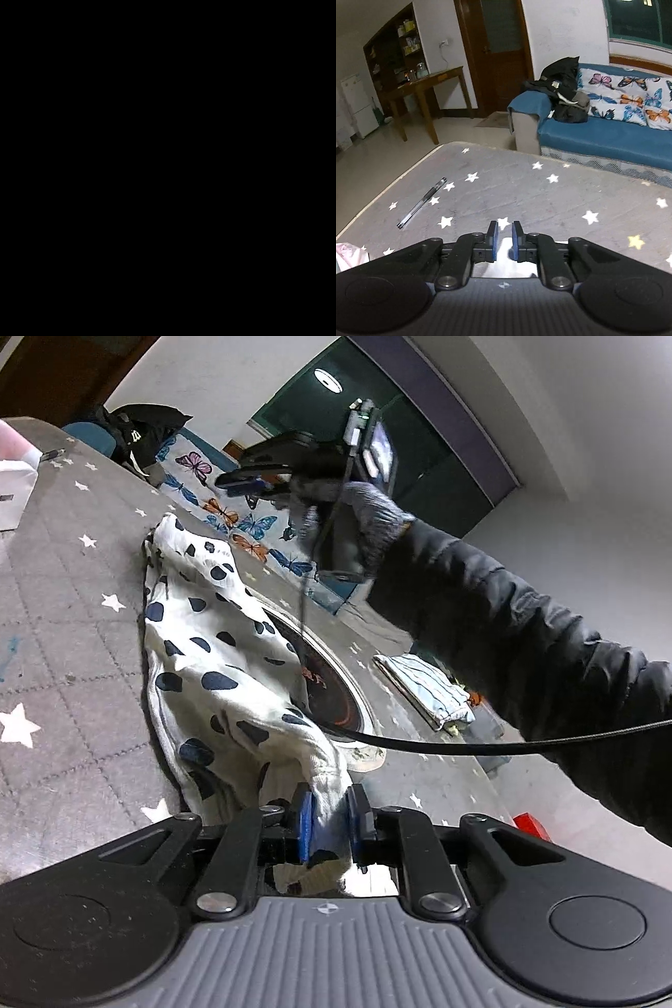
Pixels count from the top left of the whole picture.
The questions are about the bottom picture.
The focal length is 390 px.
**Question:** In terms of distance to the camera, which is greater: the folded cloth near 423,687 or the round inset cooktop near 332,691?
**Answer:** folded cloth

**Question:** In terms of distance to the camera, which is greater: the star-printed tablecloth near 42,625 or the spot at 27,538?
**Answer:** spot at 27,538

**Question:** In terms of distance to the camera, which is greater: the spot at 238,504 or the spot at 113,583?
**Answer:** spot at 238,504

**Question:** In terms of distance to the camera, which is greater: the spot at 285,554 or the spot at 570,831?
**Answer:** spot at 285,554

**Question:** In terms of distance to the camera, which is greater: the spot at 39,643 or the spot at 282,408?
**Answer:** spot at 282,408

**Question:** Measure the folded cloth near 423,687 to the spot at 238,504, straight line. (in cm) Leave out the unit.
**Answer:** 154.6

**Question:** If you measured straight from the star-printed tablecloth near 42,625 to the round inset cooktop near 332,691 with a ruler, what would you get in cm? Leave out the unit.
**Answer:** 38.0

**Question:** What's the spatial distance between the spot at 27,538 and the spot at 113,583 in cm? Leave out the unit.
**Answer:** 9.9

